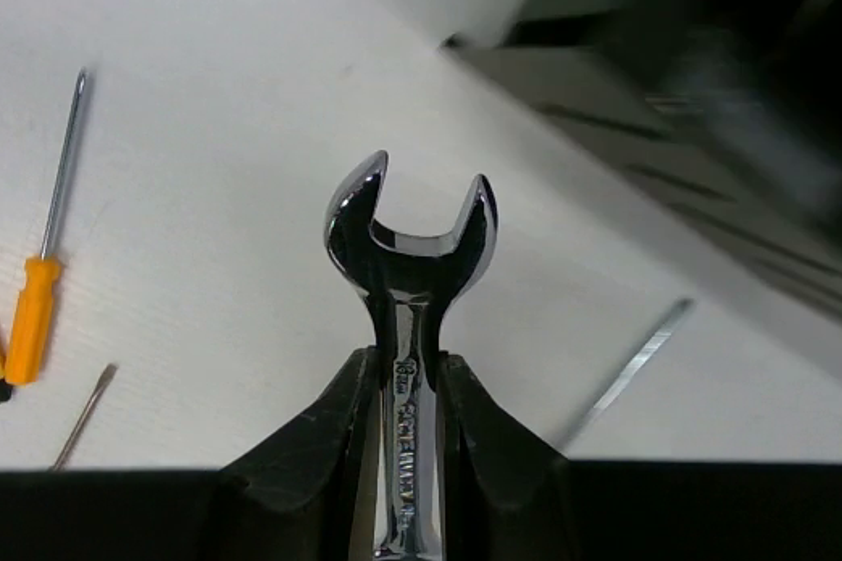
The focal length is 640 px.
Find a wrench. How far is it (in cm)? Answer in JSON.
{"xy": [407, 278], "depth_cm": 12.8}
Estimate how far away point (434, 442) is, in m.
0.14
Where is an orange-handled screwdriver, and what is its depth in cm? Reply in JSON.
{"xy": [31, 326], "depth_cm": 22.6}
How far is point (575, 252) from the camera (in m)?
0.26
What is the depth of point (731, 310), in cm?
28.5
